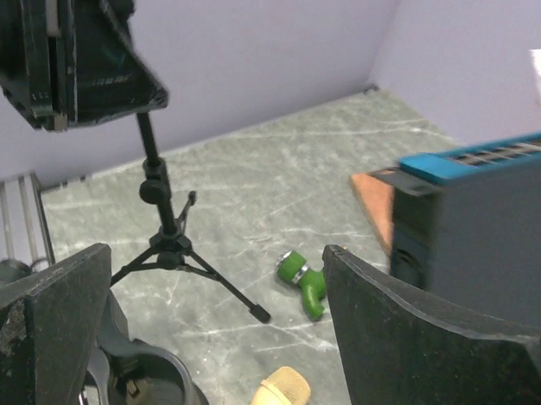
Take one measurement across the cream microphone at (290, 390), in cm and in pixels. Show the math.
Actual size ≈ 5.4 cm
Edges: (257, 390), (310, 390)
Size in pixels = 310 - 257 = 53 px
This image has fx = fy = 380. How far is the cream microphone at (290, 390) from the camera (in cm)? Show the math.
Depth = focal length * actual size / size in pixels = 380 * 5.4 / 53 = 38.7 cm
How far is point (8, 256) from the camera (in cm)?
50.8
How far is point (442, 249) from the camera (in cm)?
22.8
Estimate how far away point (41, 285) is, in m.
0.098
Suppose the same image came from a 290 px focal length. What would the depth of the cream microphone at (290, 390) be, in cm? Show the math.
Depth = focal length * actual size / size in pixels = 290 * 5.4 / 53 = 29.5 cm
